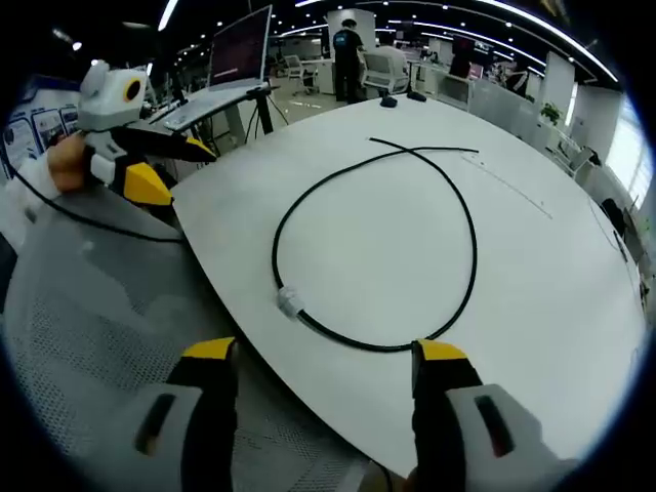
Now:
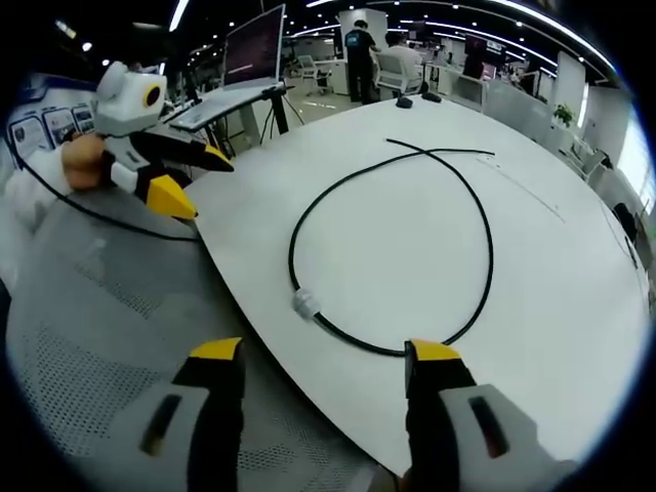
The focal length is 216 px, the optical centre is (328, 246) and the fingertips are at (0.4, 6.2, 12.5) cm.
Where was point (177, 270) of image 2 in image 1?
[163, 271]
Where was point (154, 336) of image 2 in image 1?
[143, 337]
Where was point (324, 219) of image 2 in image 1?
[308, 218]
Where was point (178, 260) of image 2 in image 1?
[164, 262]
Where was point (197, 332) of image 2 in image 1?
[184, 333]
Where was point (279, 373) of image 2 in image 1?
[265, 372]
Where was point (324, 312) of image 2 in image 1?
[308, 310]
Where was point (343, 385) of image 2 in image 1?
[330, 382]
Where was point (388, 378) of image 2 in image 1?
[374, 374]
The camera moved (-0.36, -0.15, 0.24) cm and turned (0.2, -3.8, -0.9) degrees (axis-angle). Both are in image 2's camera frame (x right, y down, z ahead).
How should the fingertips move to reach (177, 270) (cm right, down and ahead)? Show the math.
Match in image 1: (163, 271)
Lens distortion: too large to triangulate
Depth ≈ 23.2 cm
Right of the camera ≈ -19.6 cm
Down from the camera ≈ 3.1 cm
From the fingertips = (right, down, depth) − fingertips = (-19.6, 3.1, 23.2) − (0.4, 6.2, 12.5) = (-20.0, -3.1, 10.7) cm
Would closing now pinch that exact spot? no
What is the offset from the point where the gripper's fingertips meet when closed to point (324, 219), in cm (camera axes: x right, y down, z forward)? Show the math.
Match in image 1: (308, 218)
Lens distortion: small
With the camera's turn undone = (308, 218) rotated by (-0.2, 3.8, 0.9) degrees = (323, 219)
Disparity in x = 323 − 324 = -1 px, too small to triangulate
Depth ≈ 31.4 cm
Right of the camera = (x − centre x) × depth / focal length = (324 − 328) × 31.4 / 216 = -0.6 cm
Down from the camera = (y − centre y) × depth / focal length = (219 − 246) × 31.4 / 216 = -3.9 cm
From the fingertips = (right, down, depth) − fingertips = (-0.6, -3.9, 31.4) − (0.4, 6.2, 12.5) = (-1.0, -10.1, 18.9) cm
Would closing now pinch that exact spot? no
